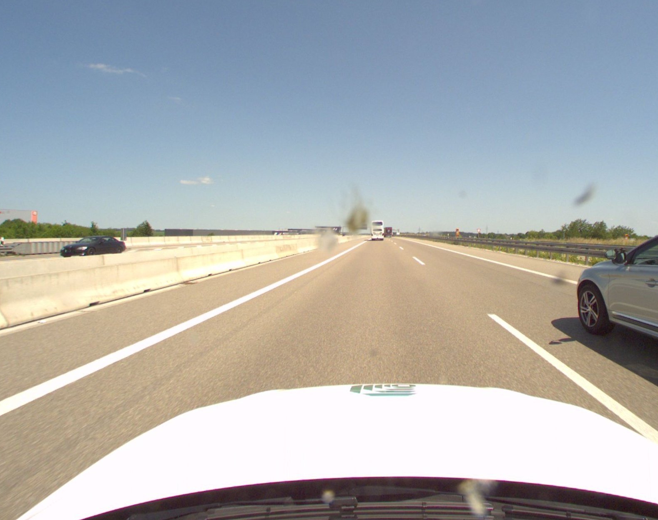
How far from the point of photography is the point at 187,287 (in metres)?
12.4

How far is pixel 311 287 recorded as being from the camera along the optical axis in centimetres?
1192

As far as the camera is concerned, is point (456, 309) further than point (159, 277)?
No

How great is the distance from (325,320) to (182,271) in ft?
26.3

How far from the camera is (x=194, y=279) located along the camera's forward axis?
14.2 m

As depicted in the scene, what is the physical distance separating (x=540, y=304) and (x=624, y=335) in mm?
3372

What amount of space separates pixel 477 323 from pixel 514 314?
1.05 meters

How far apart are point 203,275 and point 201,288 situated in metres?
2.80

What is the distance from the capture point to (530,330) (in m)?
5.97

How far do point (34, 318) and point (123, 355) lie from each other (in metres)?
3.54

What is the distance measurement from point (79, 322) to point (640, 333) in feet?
28.8

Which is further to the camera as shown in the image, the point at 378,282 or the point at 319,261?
the point at 319,261

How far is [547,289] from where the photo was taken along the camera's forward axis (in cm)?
1000

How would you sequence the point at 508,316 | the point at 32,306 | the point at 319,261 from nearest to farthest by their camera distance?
the point at 508,316 → the point at 32,306 → the point at 319,261

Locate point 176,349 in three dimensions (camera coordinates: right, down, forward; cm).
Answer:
(-204, 119, 596)

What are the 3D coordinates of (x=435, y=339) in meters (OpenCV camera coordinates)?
(1.54, 1.10, 5.70)

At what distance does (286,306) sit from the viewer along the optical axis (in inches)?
347

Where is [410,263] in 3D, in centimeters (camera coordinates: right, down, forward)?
(408, 17, 1950)

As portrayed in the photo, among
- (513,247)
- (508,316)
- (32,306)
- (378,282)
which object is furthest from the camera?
(513,247)

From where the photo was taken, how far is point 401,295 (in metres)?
9.79

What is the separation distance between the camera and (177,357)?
544 centimetres

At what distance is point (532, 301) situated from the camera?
836cm

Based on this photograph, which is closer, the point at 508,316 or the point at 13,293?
the point at 508,316
